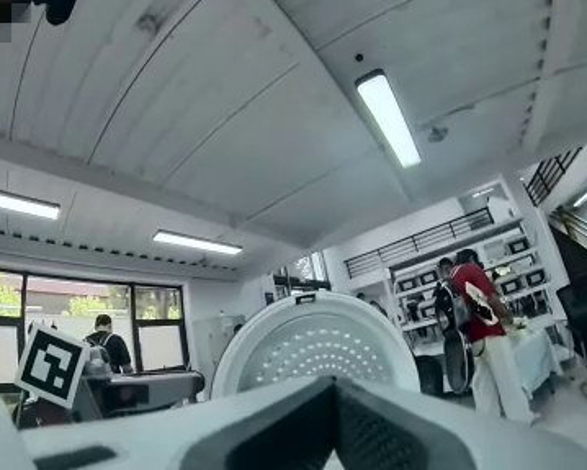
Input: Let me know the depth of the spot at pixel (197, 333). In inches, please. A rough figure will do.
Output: 161in
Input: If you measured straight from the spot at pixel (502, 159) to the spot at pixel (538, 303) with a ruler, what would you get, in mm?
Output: 3578mm
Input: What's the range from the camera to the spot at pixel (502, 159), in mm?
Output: 2715mm
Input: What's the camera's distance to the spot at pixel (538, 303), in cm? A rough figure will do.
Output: 363cm
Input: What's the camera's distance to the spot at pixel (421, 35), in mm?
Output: 1351mm
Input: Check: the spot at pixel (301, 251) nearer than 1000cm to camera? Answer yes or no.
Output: yes
